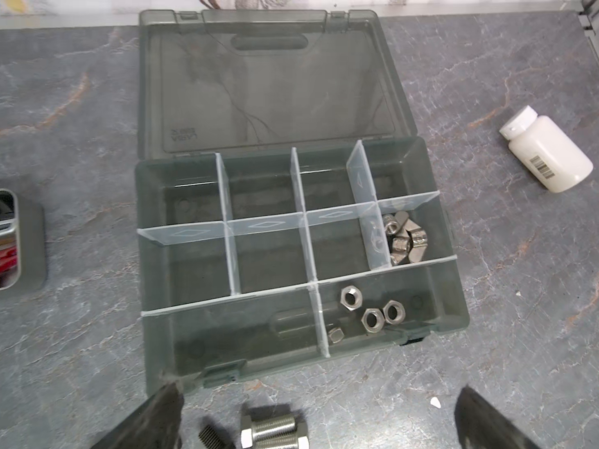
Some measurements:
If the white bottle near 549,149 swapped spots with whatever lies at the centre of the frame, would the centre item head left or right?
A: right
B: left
A

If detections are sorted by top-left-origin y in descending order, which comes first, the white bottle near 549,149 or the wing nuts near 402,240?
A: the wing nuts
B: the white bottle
A

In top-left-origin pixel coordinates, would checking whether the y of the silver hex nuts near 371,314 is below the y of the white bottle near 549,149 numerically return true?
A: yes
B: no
B

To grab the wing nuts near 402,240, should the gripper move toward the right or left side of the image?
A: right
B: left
A

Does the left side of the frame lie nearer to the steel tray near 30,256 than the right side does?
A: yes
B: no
A

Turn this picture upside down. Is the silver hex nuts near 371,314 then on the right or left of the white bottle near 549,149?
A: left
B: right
B

